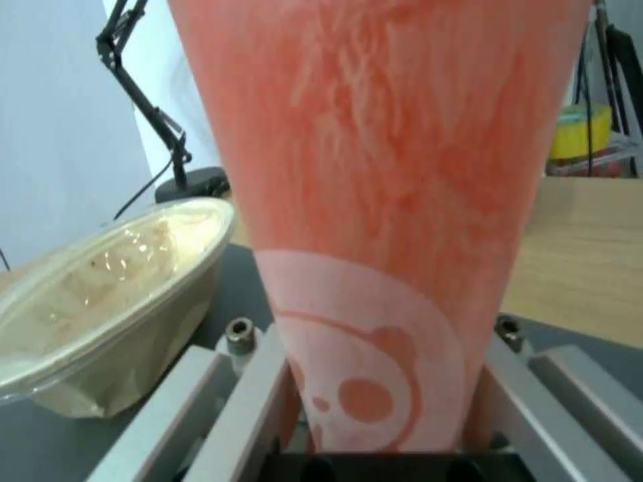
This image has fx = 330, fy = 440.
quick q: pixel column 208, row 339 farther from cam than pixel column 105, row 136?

No.

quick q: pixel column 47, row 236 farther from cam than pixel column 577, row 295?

Yes.

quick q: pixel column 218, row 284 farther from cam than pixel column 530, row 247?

Yes.

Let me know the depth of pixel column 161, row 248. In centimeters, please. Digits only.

31.9

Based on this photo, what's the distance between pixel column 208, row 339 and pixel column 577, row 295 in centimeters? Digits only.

28.2

